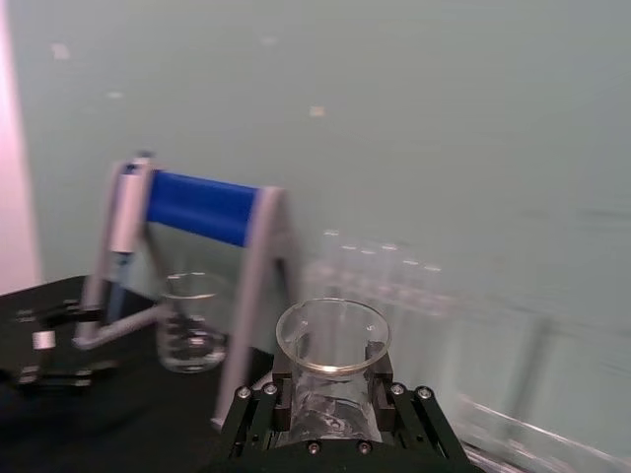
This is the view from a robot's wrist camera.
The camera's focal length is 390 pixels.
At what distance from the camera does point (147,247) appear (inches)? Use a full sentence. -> Point (147,247) is at a depth of 24.6 inches.
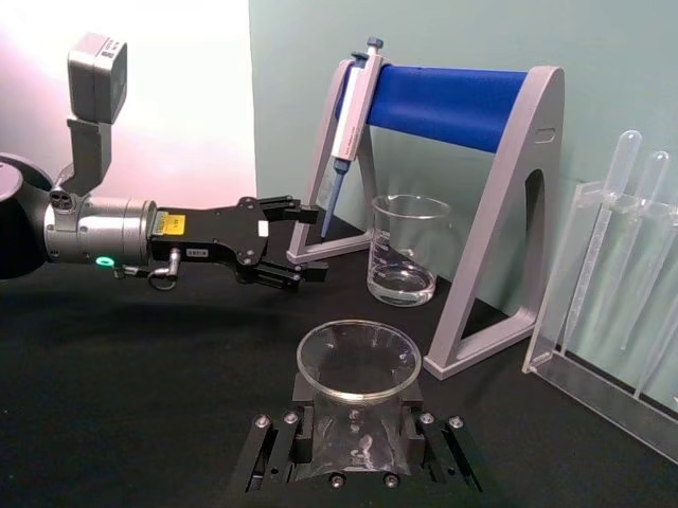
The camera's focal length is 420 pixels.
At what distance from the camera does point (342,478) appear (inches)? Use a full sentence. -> Point (342,478) is at a depth of 4.3 inches.
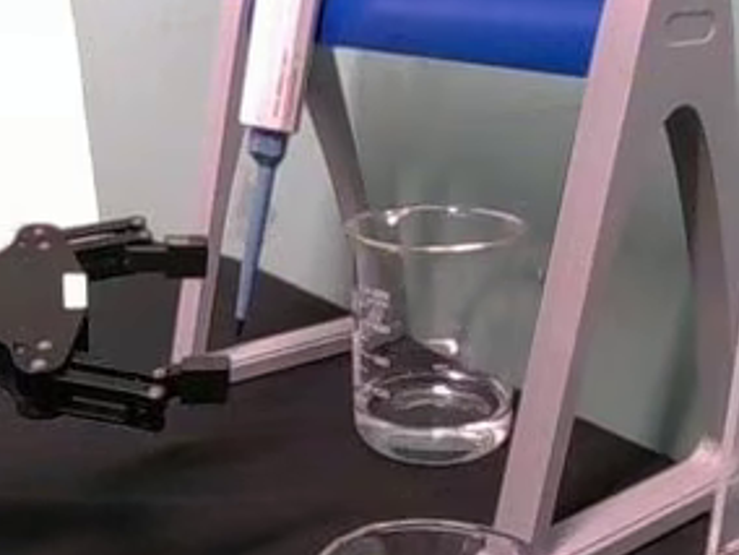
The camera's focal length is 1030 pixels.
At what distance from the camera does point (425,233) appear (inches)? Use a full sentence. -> Point (425,233) is at a depth of 22.5 inches.
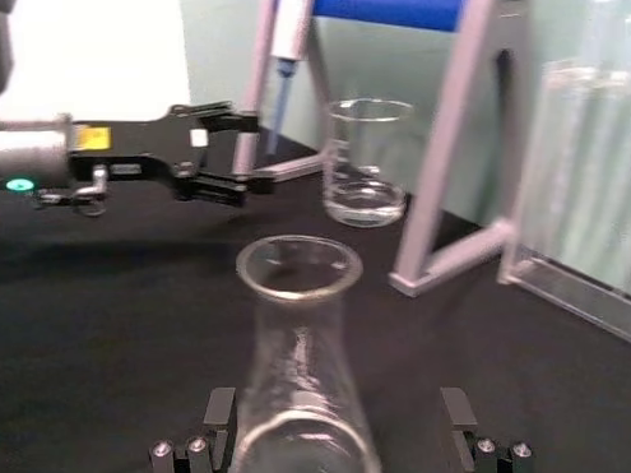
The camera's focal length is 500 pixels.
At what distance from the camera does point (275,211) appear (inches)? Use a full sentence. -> Point (275,211) is at a depth of 22.5 inches.
